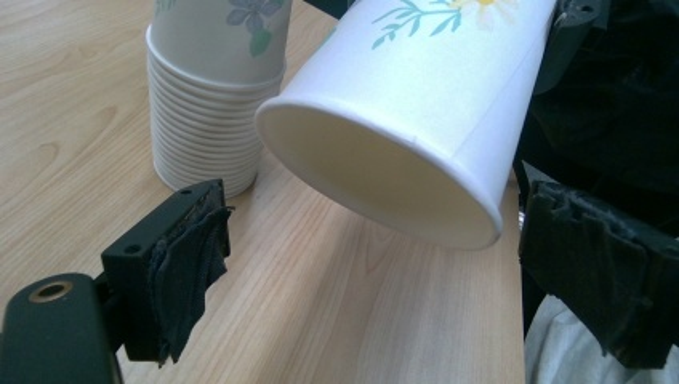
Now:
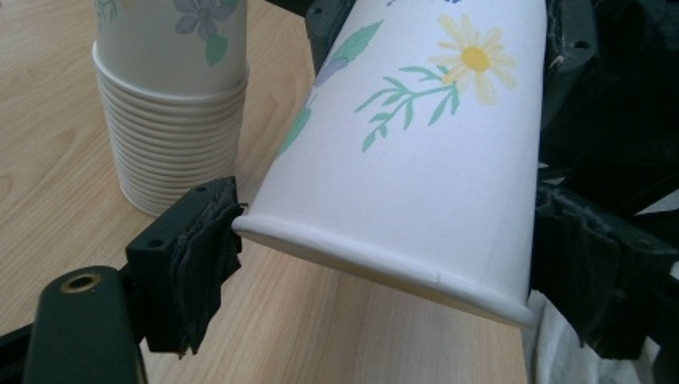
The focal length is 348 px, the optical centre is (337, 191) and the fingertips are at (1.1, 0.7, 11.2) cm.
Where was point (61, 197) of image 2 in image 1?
[100, 168]
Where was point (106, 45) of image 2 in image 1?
[160, 29]
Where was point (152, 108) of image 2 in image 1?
[194, 90]
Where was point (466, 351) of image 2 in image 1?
[468, 357]
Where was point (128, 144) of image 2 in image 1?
[167, 123]
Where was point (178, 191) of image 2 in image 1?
[206, 172]
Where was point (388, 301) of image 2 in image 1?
[395, 300]
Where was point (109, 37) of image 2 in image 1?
[164, 22]
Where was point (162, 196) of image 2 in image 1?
[190, 175]
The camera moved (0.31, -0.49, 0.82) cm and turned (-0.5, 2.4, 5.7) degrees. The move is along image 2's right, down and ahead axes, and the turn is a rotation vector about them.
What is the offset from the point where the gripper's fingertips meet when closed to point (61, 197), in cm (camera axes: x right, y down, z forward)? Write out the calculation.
Match in image 1: (100, 168)
Lens distortion: small
Corrected for the turn = (100, 168) rotated by (0.5, -2.4, -5.7) degrees = (77, 189)
Parallax in x = 77 - 61 = 16 px
Pixels from centre = 77 - 337 = -260 px
Depth = (focal length * move right - pixels from centre * move ahead) / parallax = (348 * 0.31 - (-260) * 0.82) / 16 = (107.88 - (-213.2)) / 16 = 321.08 / 16 = 20.1 cm
Right of the camera ~ -16.1 cm
Down from the camera ~ 0.4 cm
From the fingertips = (right, down, depth) - fingertips = (-16.1, 0.4, 20.1) - (1.1, 0.7, 11.2) = (-17.2, -0.3, 8.9) cm
Between the fingers? no
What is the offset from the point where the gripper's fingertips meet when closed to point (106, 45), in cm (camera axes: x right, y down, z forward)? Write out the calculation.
Match in image 1: (160, 29)
Lens distortion: small
Corrected for the turn = (160, 29) rotated by (0.5, -2.4, -5.7) degrees = (125, 41)
Parallax in x = 125 - 106 = 19 px
Pixels from centre = 125 - 337 = -212 px
Depth = (focal length * move right - pixels from centre * move ahead) / parallax = (348 * 0.31 - (-212) * 0.82) / 19 = (107.88 - (-173.84)) / 19 = 281.72 / 19 = 14.8 cm
Right of the camera ~ -10.0 cm
Down from the camera ~ -6.3 cm
From the fingertips = (right, down, depth) - fingertips = (-10.0, -6.3, 14.8) - (1.1, 0.7, 11.2) = (-11.1, -7.0, 3.6) cm
Between the fingers? no
